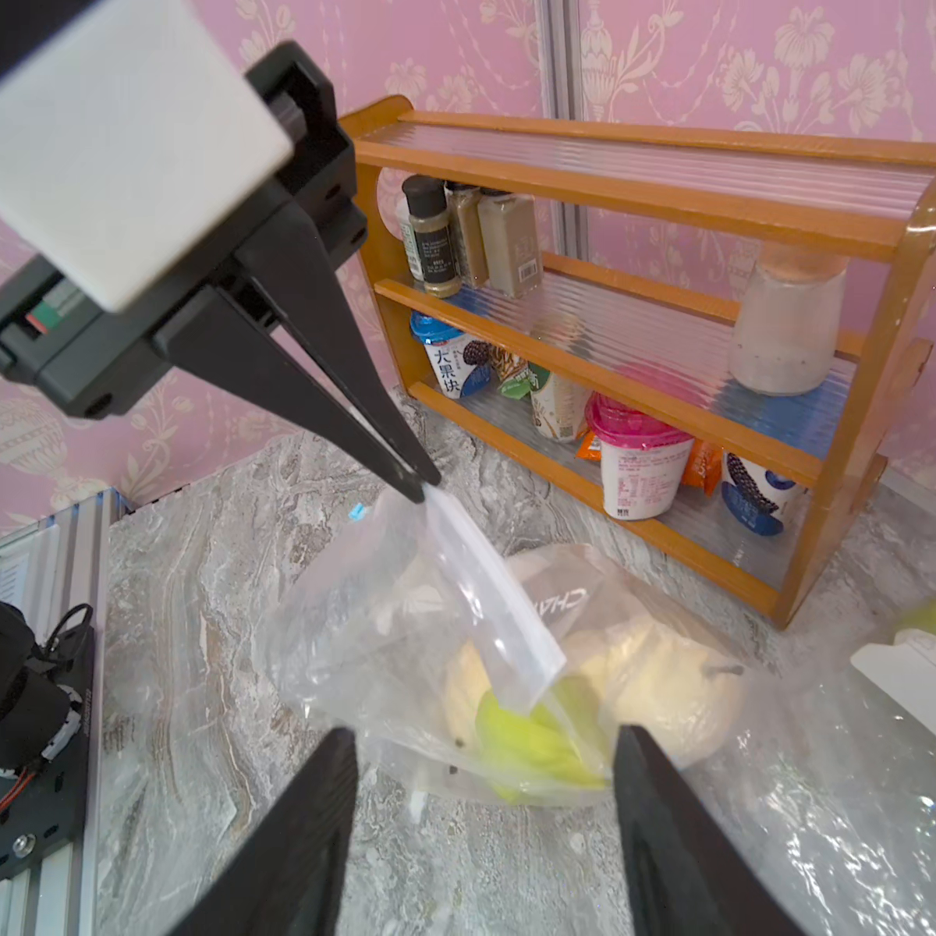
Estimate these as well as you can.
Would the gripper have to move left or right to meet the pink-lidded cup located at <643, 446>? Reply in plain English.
With respect to the fingers, the pink-lidded cup located at <643, 446> is located on the right.
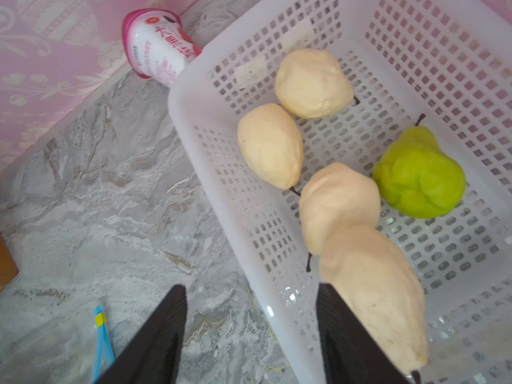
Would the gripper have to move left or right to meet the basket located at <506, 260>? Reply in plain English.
With respect to the fingers, the basket located at <506, 260> is located on the right.
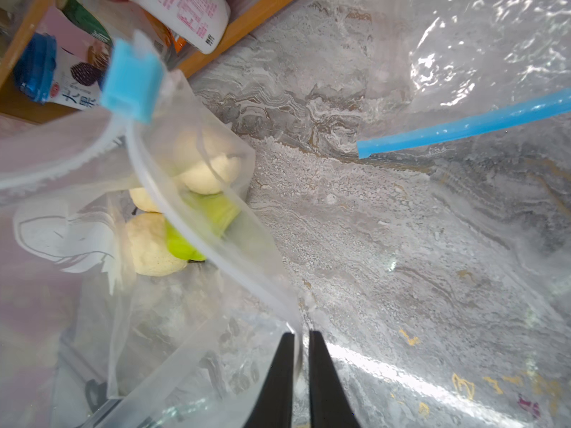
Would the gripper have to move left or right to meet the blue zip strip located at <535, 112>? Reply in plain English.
With respect to the fingers, the blue zip strip located at <535, 112> is located on the right.
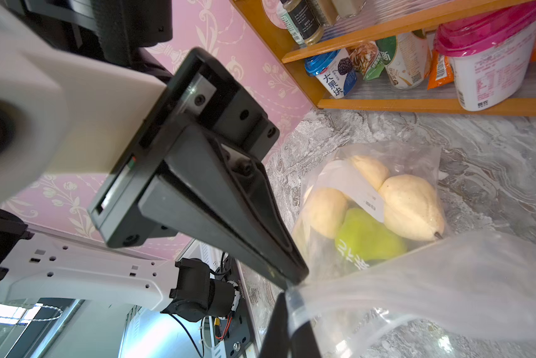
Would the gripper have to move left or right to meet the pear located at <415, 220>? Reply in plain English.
With respect to the fingers, the pear located at <415, 220> is located on the right.
